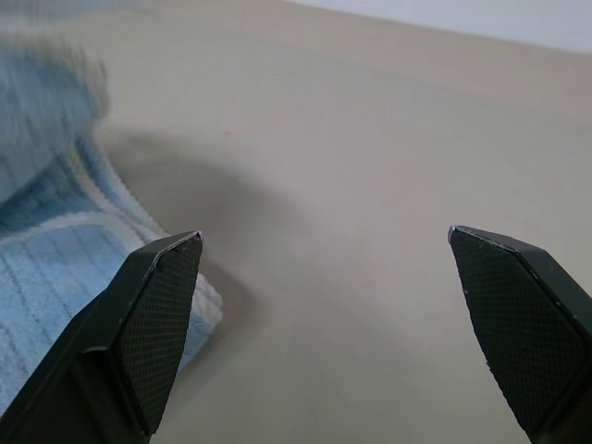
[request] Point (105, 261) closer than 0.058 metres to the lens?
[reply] No.
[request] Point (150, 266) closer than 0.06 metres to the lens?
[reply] No.
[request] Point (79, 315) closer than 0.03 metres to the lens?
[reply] No.
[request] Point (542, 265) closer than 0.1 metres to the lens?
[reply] Yes.
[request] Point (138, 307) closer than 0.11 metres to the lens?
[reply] Yes.
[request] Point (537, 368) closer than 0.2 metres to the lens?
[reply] Yes.
